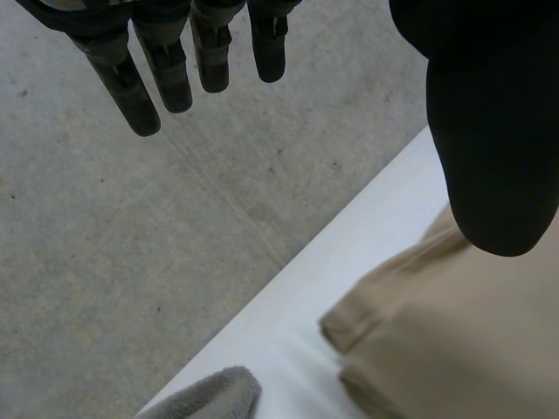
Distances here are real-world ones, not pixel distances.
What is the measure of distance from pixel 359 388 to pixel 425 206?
25.6 centimetres

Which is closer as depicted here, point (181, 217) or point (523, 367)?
point (523, 367)

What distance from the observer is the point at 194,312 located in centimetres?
58.3

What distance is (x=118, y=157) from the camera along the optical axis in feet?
1.832

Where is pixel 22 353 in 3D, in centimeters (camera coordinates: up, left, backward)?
(-20.7, 37.9, -49.9)

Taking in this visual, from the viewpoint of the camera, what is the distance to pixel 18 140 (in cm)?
51.4

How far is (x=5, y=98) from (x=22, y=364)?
0.397 meters

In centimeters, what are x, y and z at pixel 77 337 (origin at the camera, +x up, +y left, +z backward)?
(-19.2, 31.3, -52.3)

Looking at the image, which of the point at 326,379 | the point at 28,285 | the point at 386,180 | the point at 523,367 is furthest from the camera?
the point at 386,180

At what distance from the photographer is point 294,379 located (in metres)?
0.321

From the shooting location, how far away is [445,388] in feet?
0.686

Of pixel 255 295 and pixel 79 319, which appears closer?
pixel 79 319

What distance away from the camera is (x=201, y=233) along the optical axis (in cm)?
59.5

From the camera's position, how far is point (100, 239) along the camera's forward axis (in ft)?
1.780

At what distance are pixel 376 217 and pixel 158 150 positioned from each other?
1.227 feet

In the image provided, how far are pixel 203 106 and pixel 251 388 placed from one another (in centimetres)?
46.9

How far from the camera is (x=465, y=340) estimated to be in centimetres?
22.1

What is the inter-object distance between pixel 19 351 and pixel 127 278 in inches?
6.85

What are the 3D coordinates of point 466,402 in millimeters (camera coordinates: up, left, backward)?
(-110, -107, -196)

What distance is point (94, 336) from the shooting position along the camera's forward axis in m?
0.531

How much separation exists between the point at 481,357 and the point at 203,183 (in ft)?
1.612

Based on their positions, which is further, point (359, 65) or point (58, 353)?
point (359, 65)

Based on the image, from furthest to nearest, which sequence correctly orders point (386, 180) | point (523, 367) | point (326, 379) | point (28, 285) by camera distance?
point (386, 180) > point (28, 285) > point (326, 379) > point (523, 367)
